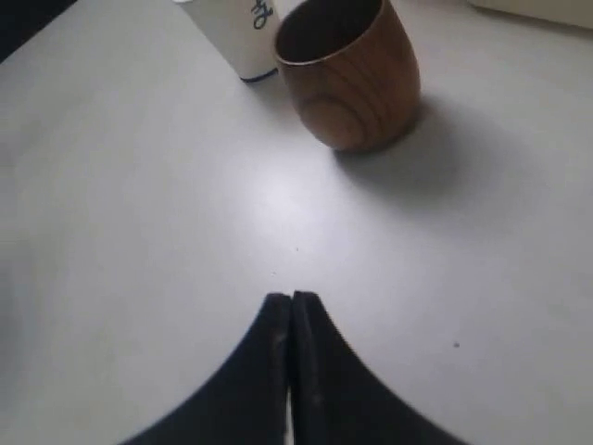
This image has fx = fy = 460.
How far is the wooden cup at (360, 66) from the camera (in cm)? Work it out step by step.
Actual size ≈ 7.1 cm
Endpoints: (291, 97), (412, 45)
Size in pixels = √((412 − 291)² + (97 − 45)²) = 132 px
Depth = focal length × actual size ÷ size in pixels = 460 × 7.1 ÷ 132 = 24.7 cm
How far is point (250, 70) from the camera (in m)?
0.378
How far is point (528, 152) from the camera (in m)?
0.235
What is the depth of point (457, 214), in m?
0.233
